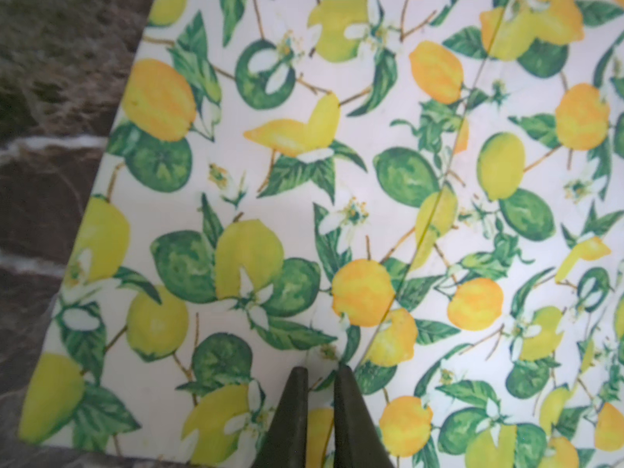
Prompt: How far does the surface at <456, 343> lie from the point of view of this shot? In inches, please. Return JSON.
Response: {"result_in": 4.1}

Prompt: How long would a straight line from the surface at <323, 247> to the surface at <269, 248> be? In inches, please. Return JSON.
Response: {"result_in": 0.8}

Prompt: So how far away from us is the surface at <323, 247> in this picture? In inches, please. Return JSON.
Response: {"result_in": 3.8}

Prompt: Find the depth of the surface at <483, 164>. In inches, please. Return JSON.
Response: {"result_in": 4.0}

